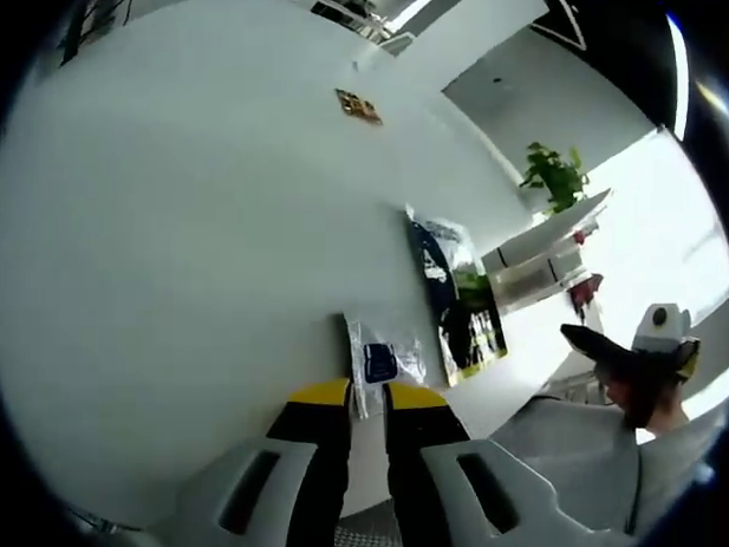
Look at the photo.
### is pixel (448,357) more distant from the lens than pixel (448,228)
no

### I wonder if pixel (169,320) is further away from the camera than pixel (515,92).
no

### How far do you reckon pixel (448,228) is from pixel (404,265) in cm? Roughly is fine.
10

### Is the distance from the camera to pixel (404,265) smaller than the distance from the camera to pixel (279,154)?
no

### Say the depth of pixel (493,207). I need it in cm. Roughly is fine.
44

